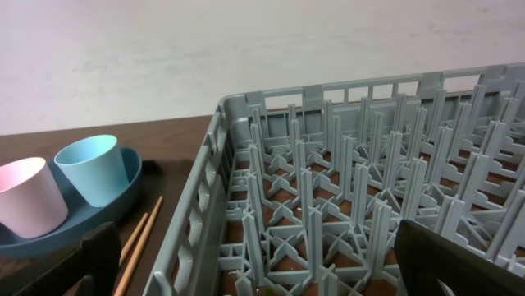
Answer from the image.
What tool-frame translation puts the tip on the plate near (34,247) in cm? Move the gripper 25.0cm left, 15.0cm down and 14.4cm forward.
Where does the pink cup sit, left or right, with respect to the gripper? Left, no doubt.
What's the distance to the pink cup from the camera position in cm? 30.9cm.
